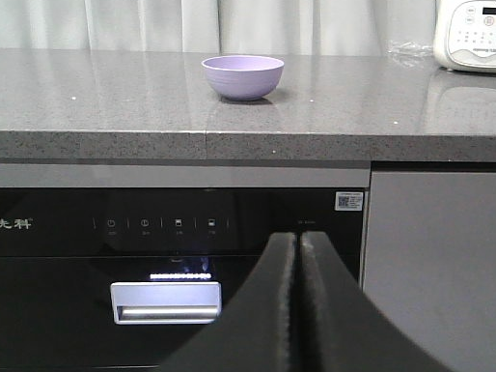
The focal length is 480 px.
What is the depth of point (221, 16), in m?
1.207
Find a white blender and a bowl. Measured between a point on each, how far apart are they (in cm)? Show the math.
White blender: at (489, 11), depth ≈ 94.9 cm
Bowl: at (238, 76), depth ≈ 72.4 cm
Gap across the image ≈ 49.3 cm
Depth gap = 94.9 - 72.4 = 22.5 cm
Distance = √(gap across the image² + depth gap²) = √(49.3² + 22.5²) = 54.2 cm
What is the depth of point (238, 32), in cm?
122.0
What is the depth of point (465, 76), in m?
1.002
